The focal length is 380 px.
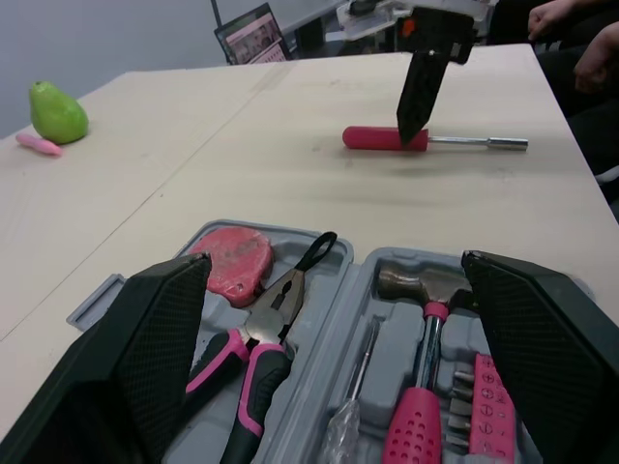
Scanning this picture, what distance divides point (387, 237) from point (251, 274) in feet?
0.32

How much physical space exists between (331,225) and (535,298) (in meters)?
0.22

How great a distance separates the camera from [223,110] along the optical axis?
1.788 feet

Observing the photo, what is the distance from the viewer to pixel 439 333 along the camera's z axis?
0.19 m

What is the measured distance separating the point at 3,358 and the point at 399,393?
0.838 ft

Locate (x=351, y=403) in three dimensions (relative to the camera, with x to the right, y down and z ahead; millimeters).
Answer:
(18, 77, 170)

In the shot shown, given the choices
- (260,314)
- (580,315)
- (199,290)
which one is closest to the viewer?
(580,315)

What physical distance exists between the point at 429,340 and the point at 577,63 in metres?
0.98

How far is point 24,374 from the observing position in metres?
0.23

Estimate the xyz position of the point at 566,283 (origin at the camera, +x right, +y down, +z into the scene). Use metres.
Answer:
(0.047, 0.009, 0.069)

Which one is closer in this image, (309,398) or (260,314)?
(309,398)

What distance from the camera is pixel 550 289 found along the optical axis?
0.224ft

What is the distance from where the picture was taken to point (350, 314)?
0.21 meters

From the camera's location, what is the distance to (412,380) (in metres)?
0.18

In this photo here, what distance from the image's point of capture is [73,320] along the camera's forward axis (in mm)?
211

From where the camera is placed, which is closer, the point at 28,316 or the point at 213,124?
the point at 28,316

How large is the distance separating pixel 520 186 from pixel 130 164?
41.7 cm

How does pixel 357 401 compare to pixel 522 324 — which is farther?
pixel 357 401

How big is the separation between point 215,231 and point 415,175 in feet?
0.56

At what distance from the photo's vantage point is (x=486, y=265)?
9.0 cm

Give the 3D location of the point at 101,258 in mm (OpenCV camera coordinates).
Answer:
(-175, 22, 314)

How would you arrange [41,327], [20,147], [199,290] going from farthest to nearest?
[20,147] → [41,327] → [199,290]

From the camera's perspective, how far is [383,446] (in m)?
0.16
